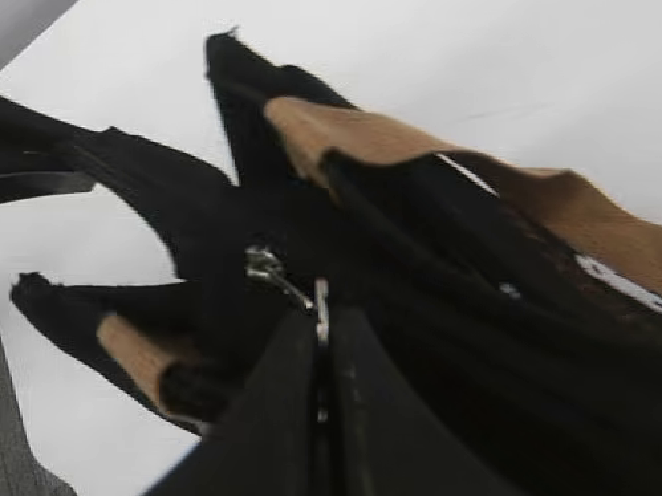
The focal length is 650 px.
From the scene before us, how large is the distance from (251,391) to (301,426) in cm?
1.1

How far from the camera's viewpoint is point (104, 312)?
184mm

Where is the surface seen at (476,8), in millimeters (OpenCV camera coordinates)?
(88, -144, 388)

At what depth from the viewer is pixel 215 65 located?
19.8 cm

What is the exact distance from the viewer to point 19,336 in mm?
479

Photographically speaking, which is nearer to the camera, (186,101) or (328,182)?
(328,182)

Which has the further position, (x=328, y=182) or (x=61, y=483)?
(x=61, y=483)

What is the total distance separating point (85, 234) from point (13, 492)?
1036 mm

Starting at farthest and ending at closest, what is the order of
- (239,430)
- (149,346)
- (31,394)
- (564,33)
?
(31,394), (564,33), (149,346), (239,430)

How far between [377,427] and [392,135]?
13.2 centimetres

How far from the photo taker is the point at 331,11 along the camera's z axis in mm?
447

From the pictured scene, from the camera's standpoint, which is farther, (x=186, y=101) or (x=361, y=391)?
(x=186, y=101)

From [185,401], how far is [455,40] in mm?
296

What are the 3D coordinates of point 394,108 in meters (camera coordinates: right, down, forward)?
(0.038, -0.085, 0.390)

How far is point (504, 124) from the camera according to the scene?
35.0cm

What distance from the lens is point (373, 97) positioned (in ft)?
1.32

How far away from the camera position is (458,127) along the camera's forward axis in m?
0.36

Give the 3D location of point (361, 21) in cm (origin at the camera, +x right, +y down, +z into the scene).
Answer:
(2.0, -15.1, 43.0)

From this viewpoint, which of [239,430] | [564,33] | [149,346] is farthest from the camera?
[564,33]

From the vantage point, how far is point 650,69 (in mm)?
323

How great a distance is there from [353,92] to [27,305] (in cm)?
26.6

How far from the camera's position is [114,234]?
1.537 feet

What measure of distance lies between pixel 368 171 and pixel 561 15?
9.47 inches
